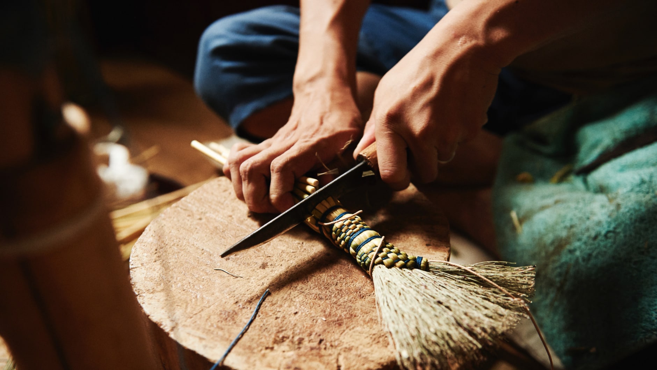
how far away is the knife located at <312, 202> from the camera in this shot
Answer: 44.9 cm or so.
